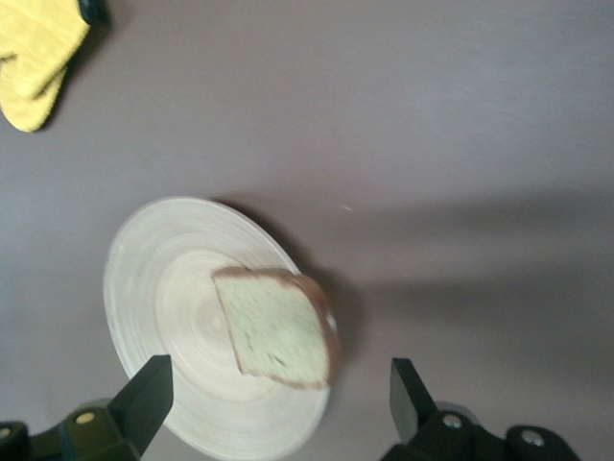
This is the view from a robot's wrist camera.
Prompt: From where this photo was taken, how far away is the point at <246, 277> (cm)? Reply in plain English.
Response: The point at <246, 277> is at a depth of 34.6 cm.

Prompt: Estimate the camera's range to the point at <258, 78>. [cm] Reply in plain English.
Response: The depth of the point at <258, 78> is 35.3 cm.

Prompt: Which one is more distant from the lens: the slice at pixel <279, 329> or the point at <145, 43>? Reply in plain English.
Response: Between the slice at pixel <279, 329> and the point at <145, 43>, the greater distance from the camera belongs to the point at <145, 43>.

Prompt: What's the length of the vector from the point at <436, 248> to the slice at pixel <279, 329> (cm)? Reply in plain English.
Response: Taking depth into account, the point at <436, 248> and the slice at pixel <279, 329> are 15.4 cm apart.

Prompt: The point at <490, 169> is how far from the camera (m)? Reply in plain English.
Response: The point at <490, 169> has a depth from the camera of 0.283 m.

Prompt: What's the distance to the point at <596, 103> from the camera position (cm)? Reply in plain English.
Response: The point at <596, 103> sits 24.8 cm from the camera.

